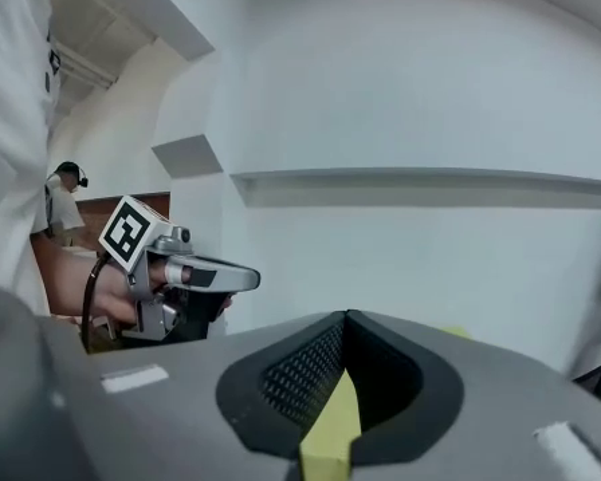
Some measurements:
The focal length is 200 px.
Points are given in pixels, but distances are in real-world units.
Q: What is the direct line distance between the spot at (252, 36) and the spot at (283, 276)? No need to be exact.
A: 143 cm
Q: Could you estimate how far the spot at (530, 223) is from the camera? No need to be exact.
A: 60 cm
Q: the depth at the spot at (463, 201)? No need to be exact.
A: 74 cm
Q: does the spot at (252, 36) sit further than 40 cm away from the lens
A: Yes
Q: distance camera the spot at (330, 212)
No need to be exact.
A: 97 cm
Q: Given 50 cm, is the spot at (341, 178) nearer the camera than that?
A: No
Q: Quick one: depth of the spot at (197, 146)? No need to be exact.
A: 85 cm
